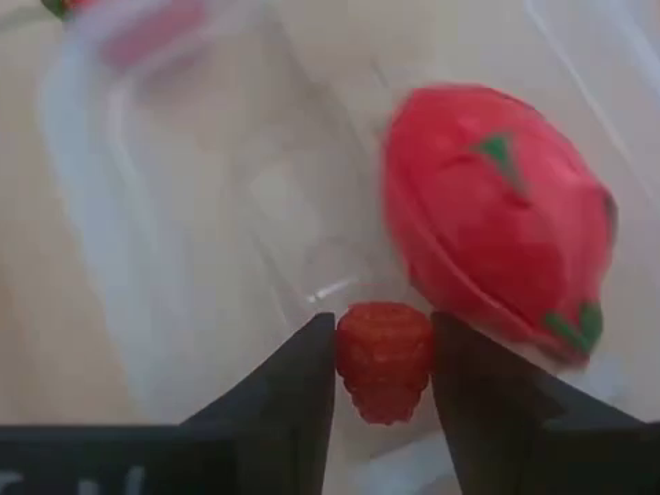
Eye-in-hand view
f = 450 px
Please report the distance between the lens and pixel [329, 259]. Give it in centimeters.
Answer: 14.2
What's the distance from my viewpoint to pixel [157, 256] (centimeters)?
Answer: 15.1
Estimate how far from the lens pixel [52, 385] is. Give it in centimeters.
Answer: 14.9
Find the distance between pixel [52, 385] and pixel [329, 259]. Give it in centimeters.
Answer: 10.1
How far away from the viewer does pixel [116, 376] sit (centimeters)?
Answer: 14.6
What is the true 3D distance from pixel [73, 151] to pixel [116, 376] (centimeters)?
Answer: 8.1
